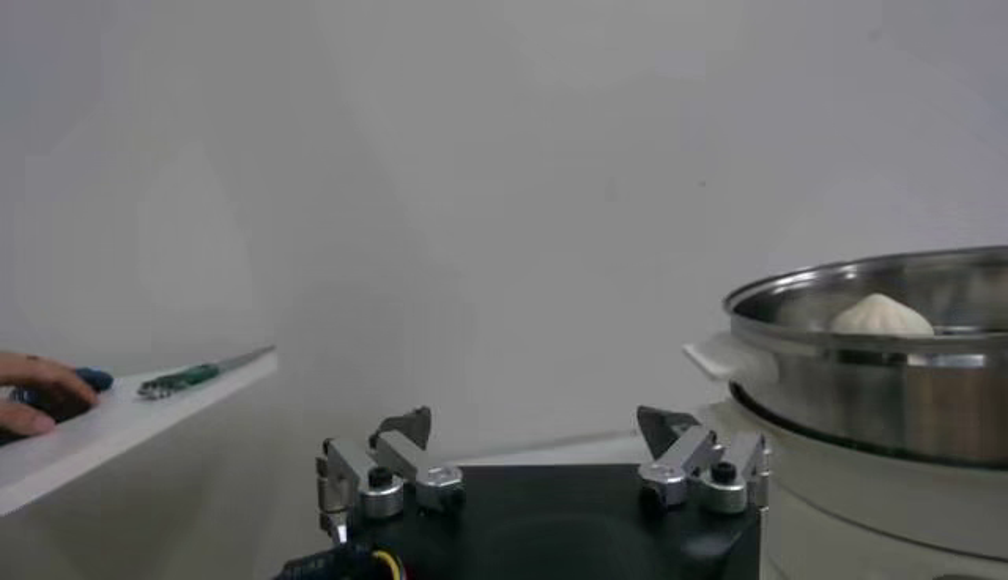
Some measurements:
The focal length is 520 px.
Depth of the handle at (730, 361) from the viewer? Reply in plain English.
0.37 metres from the camera.

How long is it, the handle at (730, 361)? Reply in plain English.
It measures roughly 0.07 metres.

